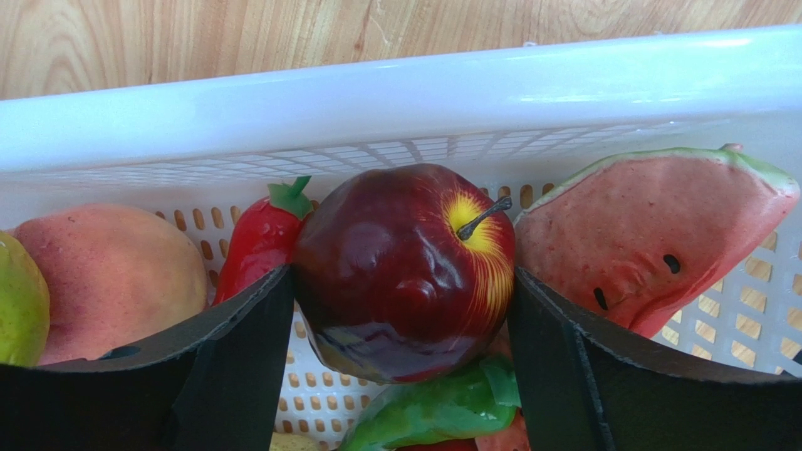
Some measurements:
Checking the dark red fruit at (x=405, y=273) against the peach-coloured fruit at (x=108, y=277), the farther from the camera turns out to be the peach-coloured fruit.
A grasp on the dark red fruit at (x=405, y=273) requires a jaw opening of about 70 millimetres.
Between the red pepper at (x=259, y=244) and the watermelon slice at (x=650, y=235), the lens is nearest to the watermelon slice.
